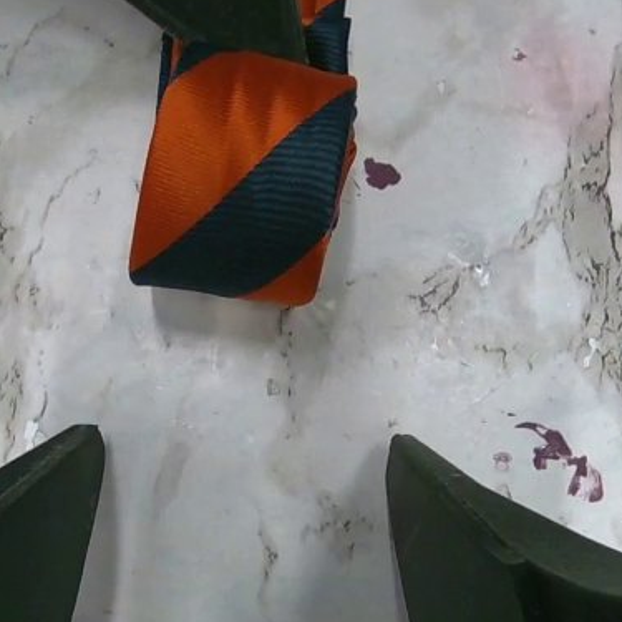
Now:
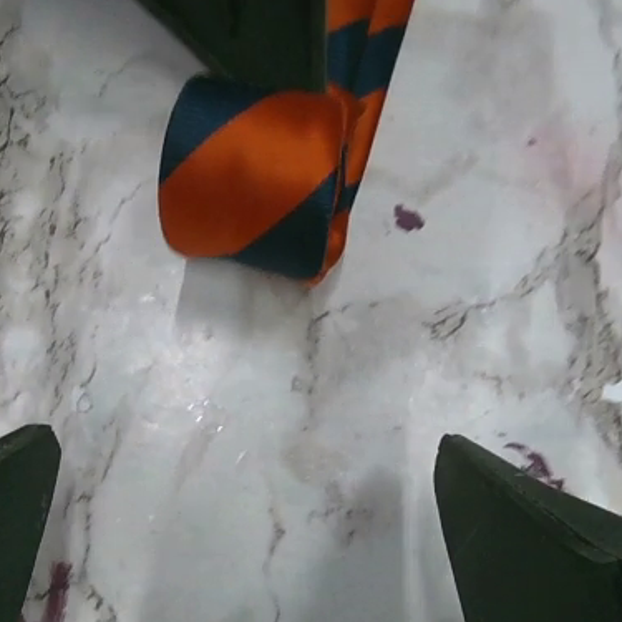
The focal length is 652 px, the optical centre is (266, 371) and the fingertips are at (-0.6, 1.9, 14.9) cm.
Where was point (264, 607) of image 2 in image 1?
out of view
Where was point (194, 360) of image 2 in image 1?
[155, 375]
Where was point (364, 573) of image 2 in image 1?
[367, 588]
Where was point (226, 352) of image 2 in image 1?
[189, 361]
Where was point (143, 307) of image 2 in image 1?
[90, 322]
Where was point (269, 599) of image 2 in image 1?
out of view
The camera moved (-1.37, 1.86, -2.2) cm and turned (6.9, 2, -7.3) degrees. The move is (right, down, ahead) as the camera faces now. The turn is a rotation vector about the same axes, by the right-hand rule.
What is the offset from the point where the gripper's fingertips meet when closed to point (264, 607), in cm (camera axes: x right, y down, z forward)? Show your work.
Match in image 1: out of view, so can't triangulate
Estimated depth: about 16.1 cm
Right of the camera = (x - centre x) * depth / focal length = (264 - 266) * 16.1 / 652 = 0.0 cm
Down from the camera = (y - centre y) * depth / focal length = (607 - 371) * 16.1 / 652 = 5.8 cm
From the fingertips = (right, down, depth) - fingertips = (0.0, 5.8, 16.1) - (-0.6, 1.9, 14.9) = (0.6, 3.9, 1.2) cm
Would closing now pinch that exact spot? no
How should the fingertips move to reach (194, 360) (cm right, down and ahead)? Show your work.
Match in image 1: (155, 375)
Lens distortion: small
Corrected for the turn = (155, 375) rotated by (-6.9, -2, 7.3) degrees = (126, 438)
Disparity in y = 438 - 360 = 78 px
Pixels from centre = 438 - 371 = 67 px
Depth = (focal length * move down - pixels from centre * move ahead) / disparity = (652 * 1.86 - 67 * (-2.2)) / 78 = (1212.72 - (-147.4)) / 78 = 1360.12 / 78 = 17.4 cm
Right of the camera = (x - centre x) * depth / focal length = (194 - 266) * 17.4 / 652 = -1.9 cm
Down from the camera = (y - centre y) * depth / focal length = (360 - 371) * 17.4 / 652 = -0.3 cm
From the fingertips = (right, down, depth) - fingertips = (-1.9, -0.3, 17.4) - (-0.6, 1.9, 14.9) = (-1.3, -2.2, 2.5) cm
Would closing now pinch that exact spot? no
